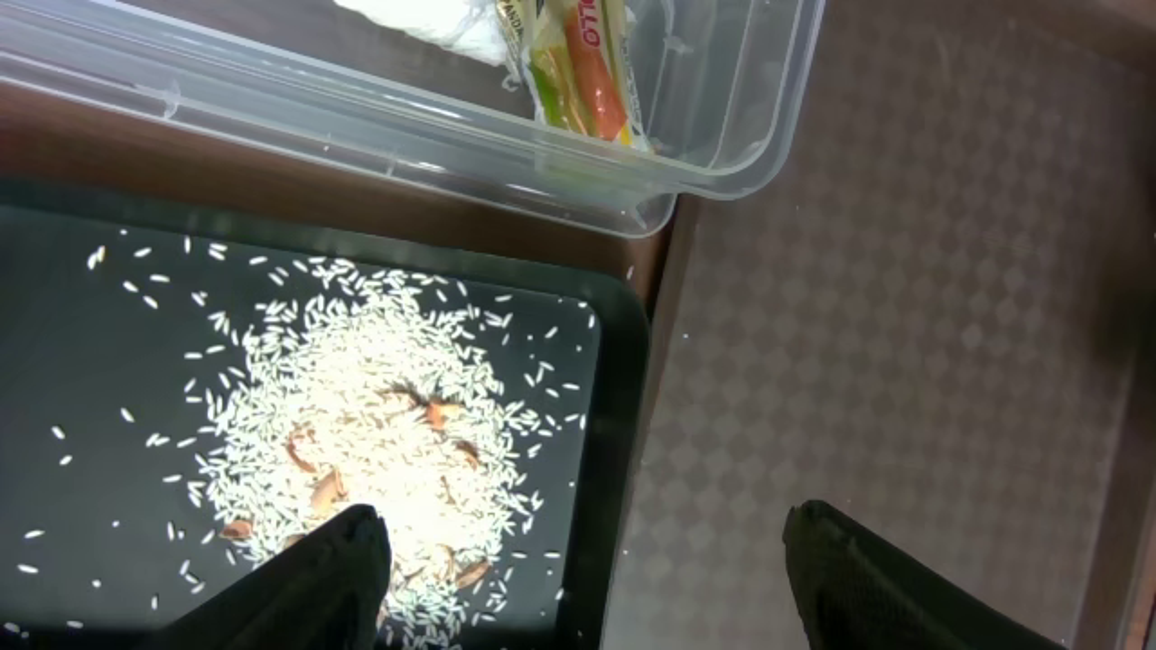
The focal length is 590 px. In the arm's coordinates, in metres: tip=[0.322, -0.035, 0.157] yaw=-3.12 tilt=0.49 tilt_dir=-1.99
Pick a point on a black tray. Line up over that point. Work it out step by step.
Black tray: at (69, 372)
Going straight down, the gripper lands at: (496, 397)
Error right in the image: about -0.161 m
Error up in the image: about 0.012 m
Image right, in the arm's axes = (cos(yaw), sin(yaw)) = (cos(-3.12), sin(-3.12)) = (-1.000, -0.022)
Image up, in the arm's axes = (-sin(yaw), cos(yaw)) = (0.022, -1.000)
Move = error right * image right + error up * image up = -0.161 * (-1.000, -0.022) + 0.012 * (0.022, -1.000) = (0.161, -0.008) m
Target = tip + move = (0.322, -0.035) + (0.161, -0.008) = (0.483, -0.043) m
Length of the move = sqrt(0.161^2 + (-0.008)^2) = 0.161 m
Lined up before the move (within 0.02 m)? 0.161 >= 0.02, so no
